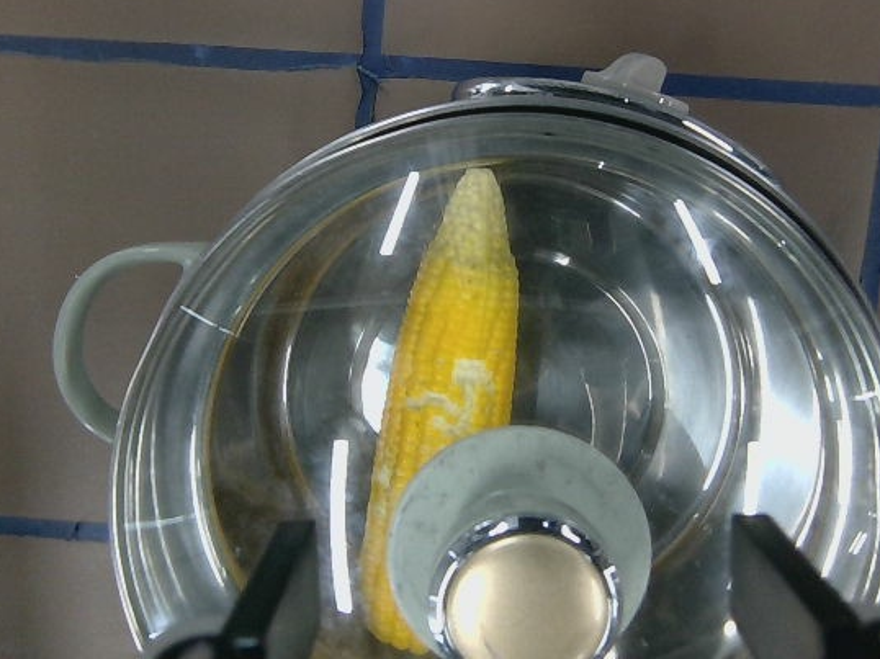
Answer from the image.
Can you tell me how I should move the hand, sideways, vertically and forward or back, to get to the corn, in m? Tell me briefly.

To get to the corn: 0.017 m to the left, 0.005 m up and 0.112 m forward.

